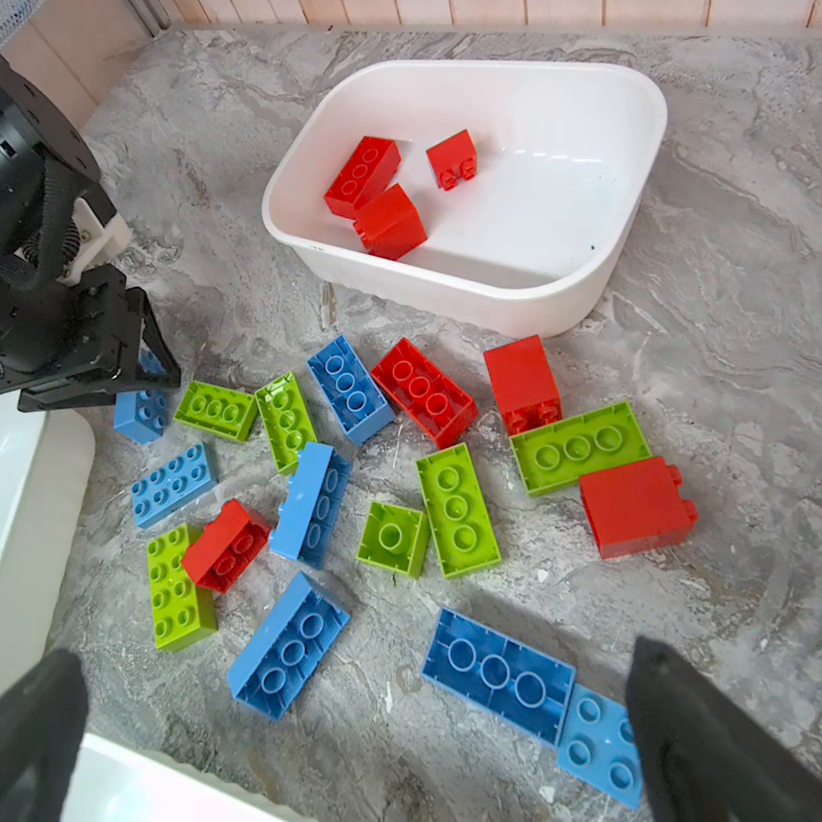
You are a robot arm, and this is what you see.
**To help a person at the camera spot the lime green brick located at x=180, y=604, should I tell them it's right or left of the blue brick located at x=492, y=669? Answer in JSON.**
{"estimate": "left"}

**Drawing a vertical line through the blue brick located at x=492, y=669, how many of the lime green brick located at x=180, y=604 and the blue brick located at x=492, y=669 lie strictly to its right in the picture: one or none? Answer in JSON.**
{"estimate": "none"}

